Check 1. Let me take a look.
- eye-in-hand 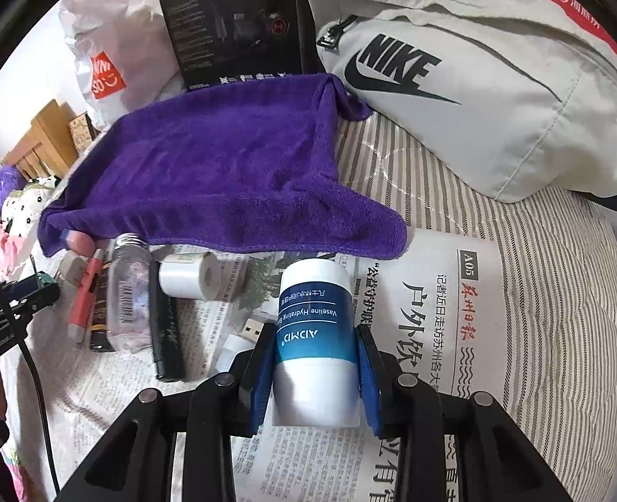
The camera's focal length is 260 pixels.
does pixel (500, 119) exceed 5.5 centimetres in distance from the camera Yep.
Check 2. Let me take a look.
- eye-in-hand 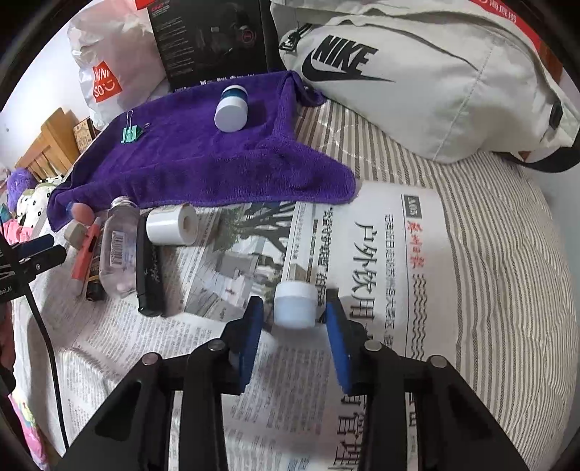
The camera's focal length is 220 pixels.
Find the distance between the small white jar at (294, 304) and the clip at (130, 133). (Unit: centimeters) 35.4
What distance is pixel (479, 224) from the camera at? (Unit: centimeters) 15.0
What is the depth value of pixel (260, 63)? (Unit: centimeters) 27.5
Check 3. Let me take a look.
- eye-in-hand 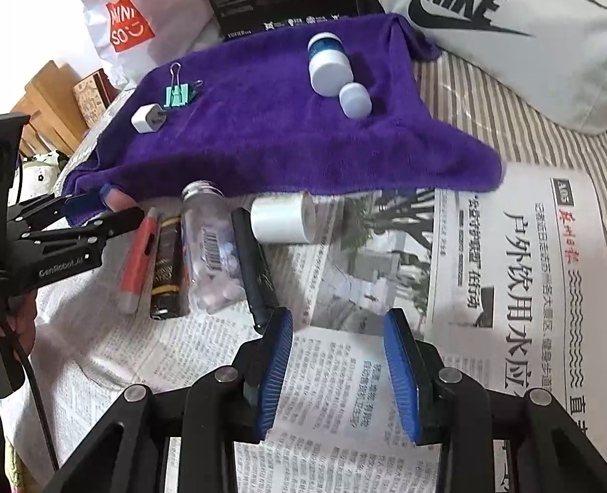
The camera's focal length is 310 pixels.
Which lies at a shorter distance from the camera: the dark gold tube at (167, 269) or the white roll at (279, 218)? white roll
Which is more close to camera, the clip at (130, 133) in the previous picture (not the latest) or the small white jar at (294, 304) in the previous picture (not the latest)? small white jar
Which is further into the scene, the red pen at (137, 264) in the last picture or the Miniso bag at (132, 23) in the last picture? Miniso bag
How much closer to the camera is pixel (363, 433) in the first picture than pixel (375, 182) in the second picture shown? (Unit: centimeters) 6.0
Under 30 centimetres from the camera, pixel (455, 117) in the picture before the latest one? Yep.
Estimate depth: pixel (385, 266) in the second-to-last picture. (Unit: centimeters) 13.4
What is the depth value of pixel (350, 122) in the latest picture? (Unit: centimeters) 21.9
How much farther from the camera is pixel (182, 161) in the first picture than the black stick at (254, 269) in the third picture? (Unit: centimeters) 7.0
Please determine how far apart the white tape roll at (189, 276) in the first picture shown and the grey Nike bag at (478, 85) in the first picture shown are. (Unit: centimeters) 23.4
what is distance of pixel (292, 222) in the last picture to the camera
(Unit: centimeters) 16.7
